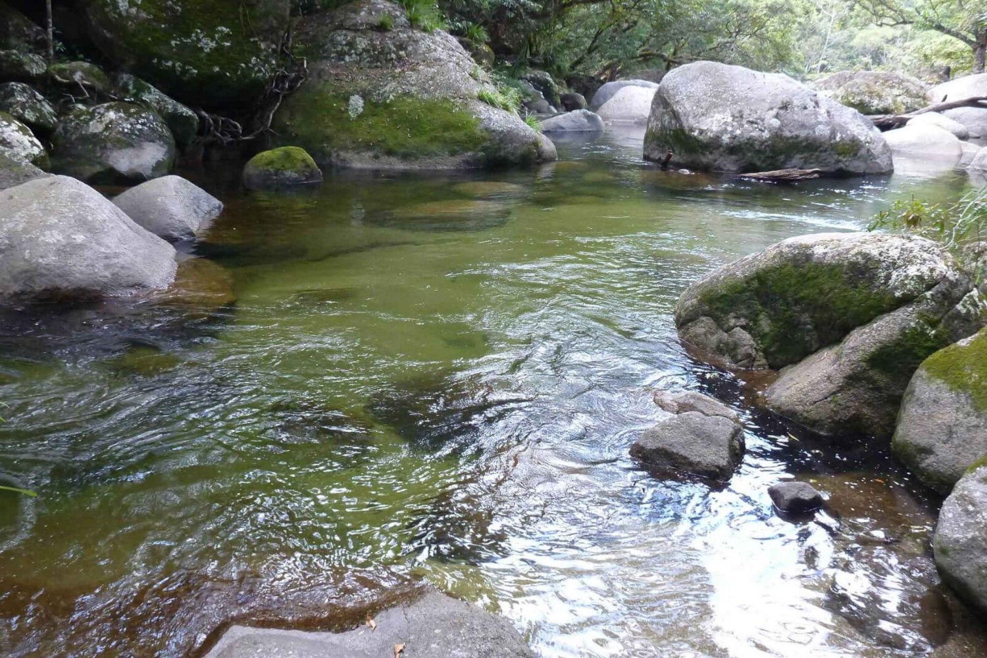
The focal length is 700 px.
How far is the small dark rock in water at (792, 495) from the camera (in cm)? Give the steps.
Endpoints: (770, 496), (822, 497)
Actual size ~ 23.8 cm
Apparent size = sqrt((822 - 770)**2 + (497 - 496)**2) = 52 px
Depth = focal length * actual size / apparent size = 700 * 23.8 / 52 = 320.4 cm
